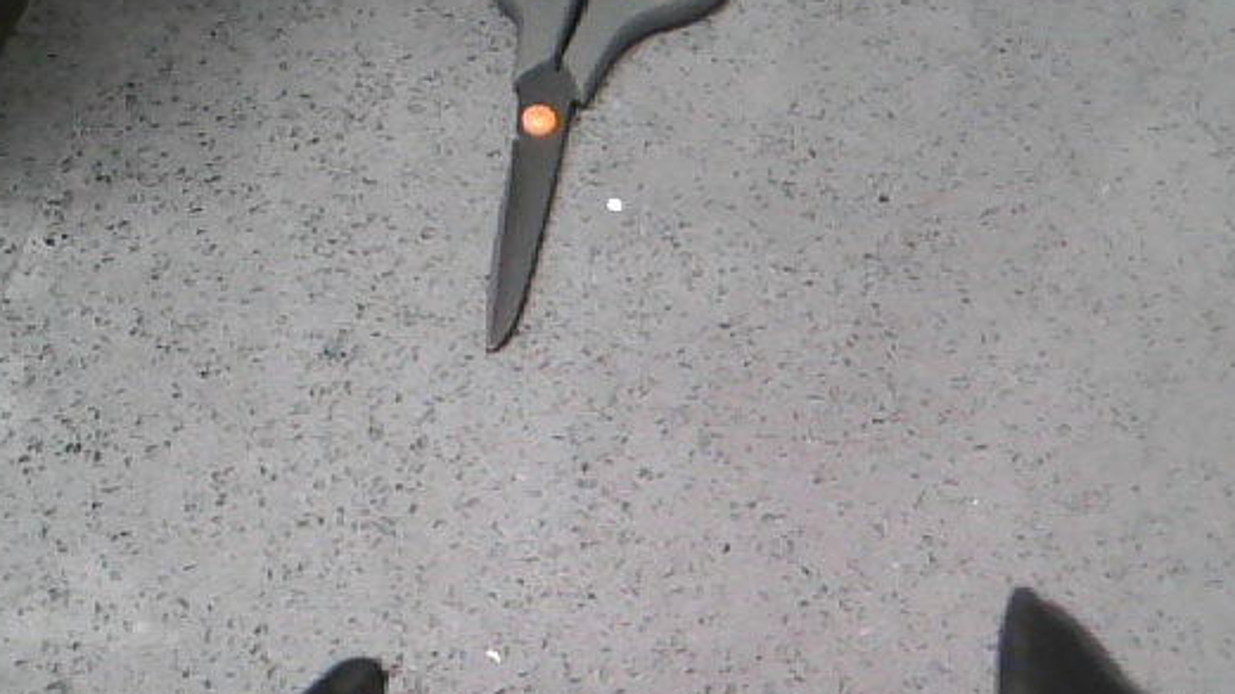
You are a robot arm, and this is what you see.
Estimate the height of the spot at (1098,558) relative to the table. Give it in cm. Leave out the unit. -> 0.0
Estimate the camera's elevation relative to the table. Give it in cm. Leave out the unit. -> 25.7
